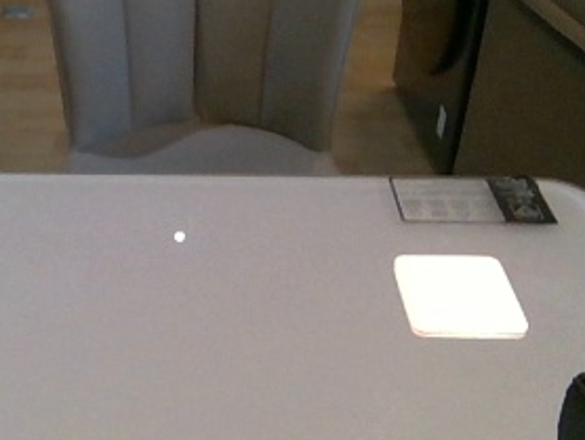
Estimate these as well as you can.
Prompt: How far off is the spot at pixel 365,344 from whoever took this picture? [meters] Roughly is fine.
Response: I'd say 0.65 m.

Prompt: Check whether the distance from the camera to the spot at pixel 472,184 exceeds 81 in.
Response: No.

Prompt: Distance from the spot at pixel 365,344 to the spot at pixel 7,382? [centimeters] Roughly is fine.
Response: Close to 27 cm.

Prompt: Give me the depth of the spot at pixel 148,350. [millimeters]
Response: Around 618 mm.

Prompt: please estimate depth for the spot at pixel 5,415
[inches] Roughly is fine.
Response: I'd say 22 in.

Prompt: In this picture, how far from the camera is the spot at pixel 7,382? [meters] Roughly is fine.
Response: 0.57 m from the camera.

